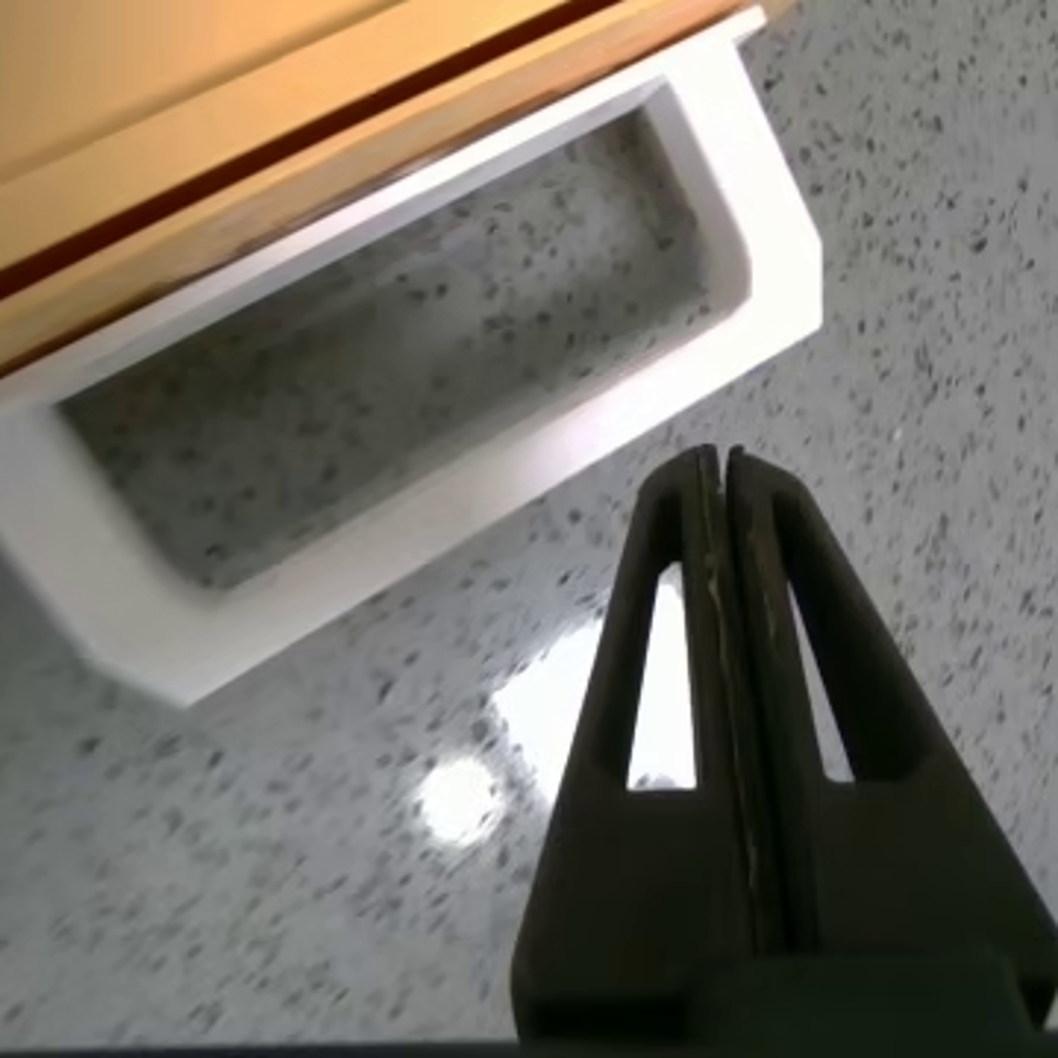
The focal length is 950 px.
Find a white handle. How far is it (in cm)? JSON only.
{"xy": [166, 633], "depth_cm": 15.0}
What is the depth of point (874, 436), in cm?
23.5
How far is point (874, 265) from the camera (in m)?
0.230
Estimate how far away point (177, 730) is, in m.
0.191
